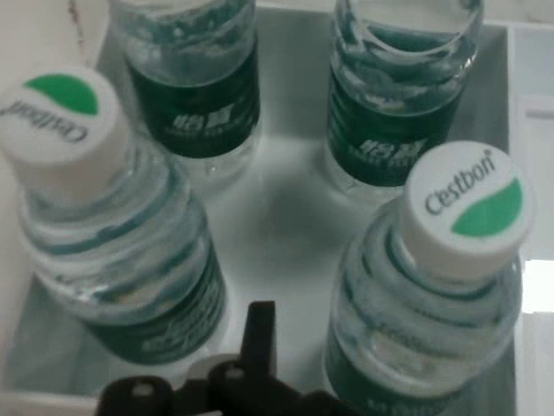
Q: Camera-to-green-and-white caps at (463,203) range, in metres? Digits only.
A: 0.165
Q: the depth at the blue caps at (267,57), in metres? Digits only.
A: no blue caps in view
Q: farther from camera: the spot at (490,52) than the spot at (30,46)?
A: nope
